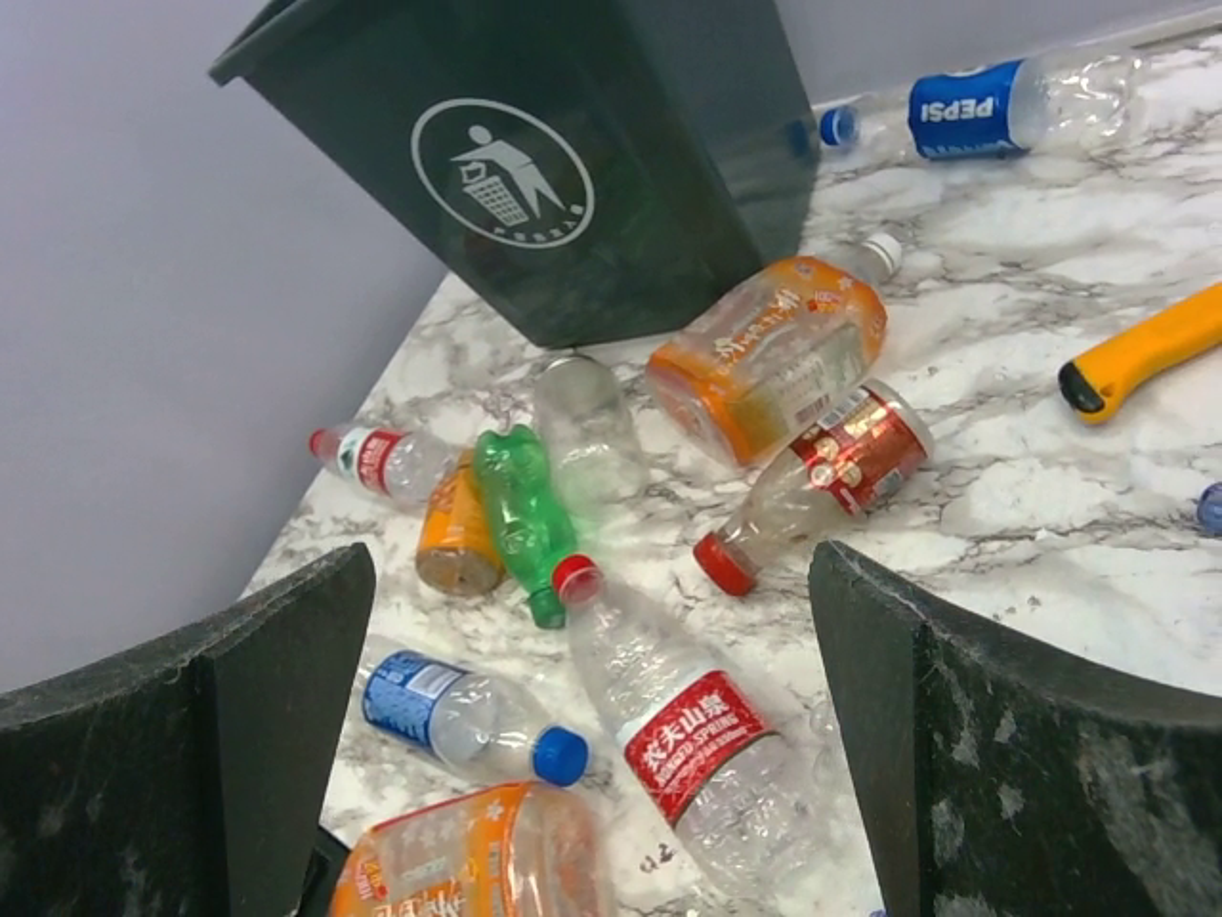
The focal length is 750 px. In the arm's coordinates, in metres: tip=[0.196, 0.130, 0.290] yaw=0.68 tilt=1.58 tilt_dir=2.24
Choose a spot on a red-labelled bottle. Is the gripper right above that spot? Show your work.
Red-labelled bottle: at (695, 736)
Where the gripper would land: (936, 859)
Gap right in the picture ~ -0.088 m
Gap up in the picture ~ 0.057 m
Picture right, in the arm's axes = (cos(yaw), sin(yaw)) = (cos(0.68), sin(0.68)) = (0.778, 0.629)
Picture up, in the arm's axes = (-sin(yaw), cos(yaw)) = (-0.629, 0.778)
Move = gap right * picture right + gap up * picture up = -0.088 * (0.778, 0.629) + 0.057 * (-0.629, 0.778) = (-0.104, -0.011) m
Goal = tip + move = (0.196, 0.130) + (-0.104, -0.011) = (0.092, 0.119) m
Distance to move = sqrt((-0.104)**2 + (-0.011)**2) = 0.105 m
Lined up (within 0.02 m)? 0.105 >= 0.02, so no
